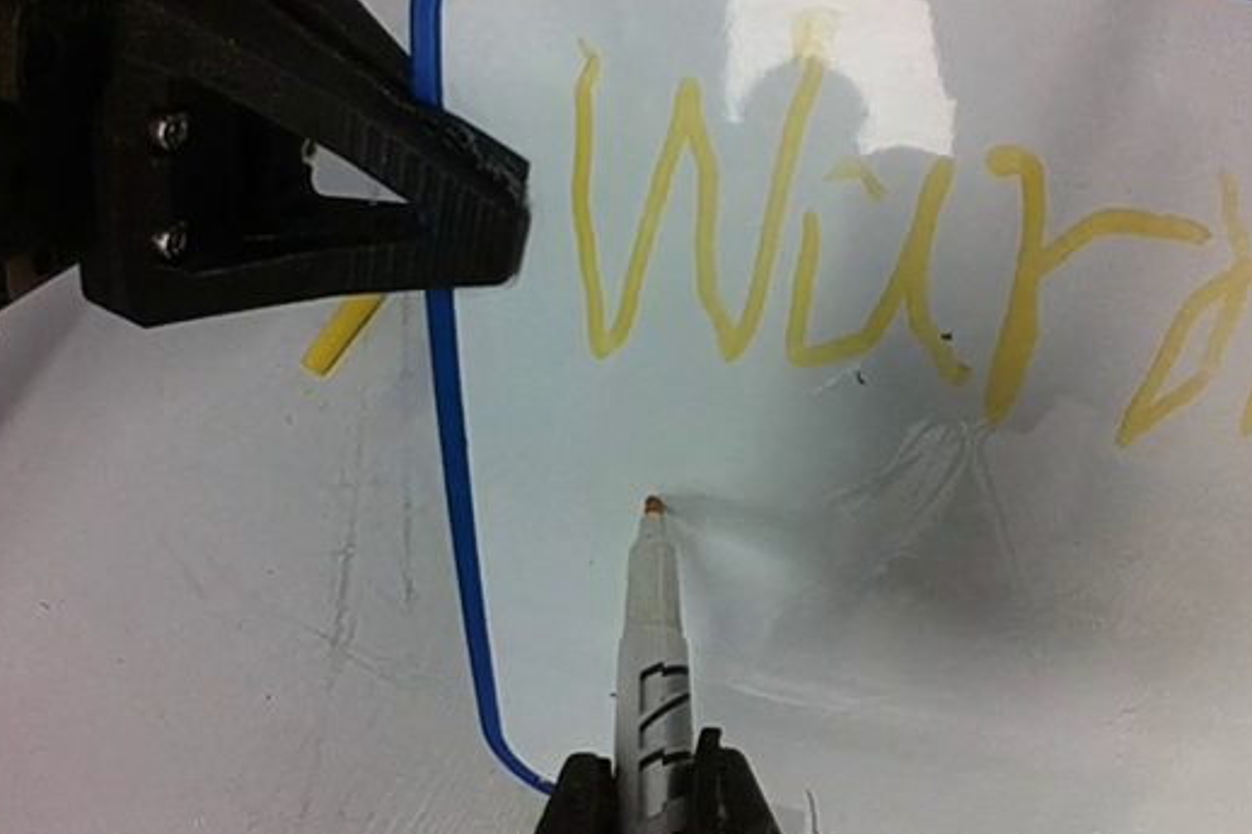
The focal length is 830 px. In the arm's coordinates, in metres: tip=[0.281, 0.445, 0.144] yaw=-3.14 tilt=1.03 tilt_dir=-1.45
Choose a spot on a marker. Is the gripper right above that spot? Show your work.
Marker: at (653, 719)
Where the gripper would land: (757, 806)
Offset right in the picture: about -0.001 m
Offset up in the picture: about 0.008 m
Picture right, in the arm's axes = (cos(yaw), sin(yaw)) = (cos(-3.14), sin(-3.14)) = (-1.000, -0.002)
Picture up, in the arm's axes = (-sin(yaw), cos(yaw)) = (0.002, -1.000)
Move = offset right * picture right + offset up * picture up = -0.001 * (-1.000, -0.002) + 0.008 * (0.002, -1.000) = (0.001, -0.008) m
Target = tip + move = (0.281, 0.445) + (0.001, -0.008) = (0.282, 0.437) m
Distance to move = sqrt(0.001^2 + (-0.008)^2) = 0.008 m
Lined up (within 0.02 m)? 0.008 < 0.02, so yes
